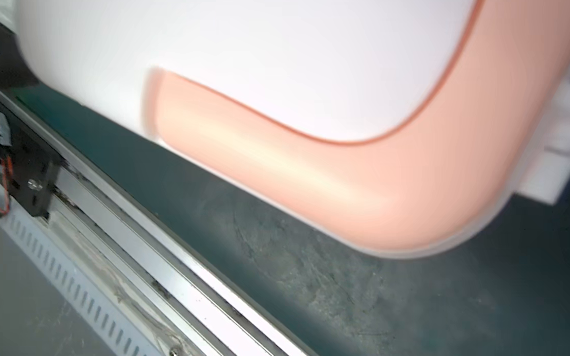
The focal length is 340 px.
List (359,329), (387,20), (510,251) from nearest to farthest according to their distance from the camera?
(387,20) < (510,251) < (359,329)

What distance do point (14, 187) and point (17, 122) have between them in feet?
0.206

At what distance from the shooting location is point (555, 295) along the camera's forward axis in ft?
0.609

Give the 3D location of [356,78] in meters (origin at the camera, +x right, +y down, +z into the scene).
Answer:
(0.013, -0.016, 0.066)

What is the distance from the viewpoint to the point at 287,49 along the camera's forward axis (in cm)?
7.0

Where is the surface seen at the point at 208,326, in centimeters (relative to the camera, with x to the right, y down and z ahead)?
(-6.2, 11.2, 26.2)

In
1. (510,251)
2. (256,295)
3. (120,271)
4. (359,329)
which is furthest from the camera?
(120,271)

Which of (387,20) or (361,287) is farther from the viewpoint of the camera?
(361,287)

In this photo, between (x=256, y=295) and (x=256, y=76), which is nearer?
(x=256, y=76)

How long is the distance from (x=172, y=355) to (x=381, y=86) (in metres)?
0.281

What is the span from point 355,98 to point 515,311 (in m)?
0.186

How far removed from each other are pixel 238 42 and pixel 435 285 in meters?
0.186

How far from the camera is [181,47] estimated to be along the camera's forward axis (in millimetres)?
78

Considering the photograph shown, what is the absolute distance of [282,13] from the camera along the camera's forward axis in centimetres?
7.0

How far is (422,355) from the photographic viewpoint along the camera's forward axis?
0.676ft

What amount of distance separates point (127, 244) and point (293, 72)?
0.923 feet

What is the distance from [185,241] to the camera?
275 mm

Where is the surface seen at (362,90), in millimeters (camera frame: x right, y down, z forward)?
(14, -14, 66)

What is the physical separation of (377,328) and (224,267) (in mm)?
117

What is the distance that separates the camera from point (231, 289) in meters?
0.257

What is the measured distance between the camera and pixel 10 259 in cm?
36.6

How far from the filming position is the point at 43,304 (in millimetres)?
342

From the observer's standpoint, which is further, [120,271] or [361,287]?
[120,271]
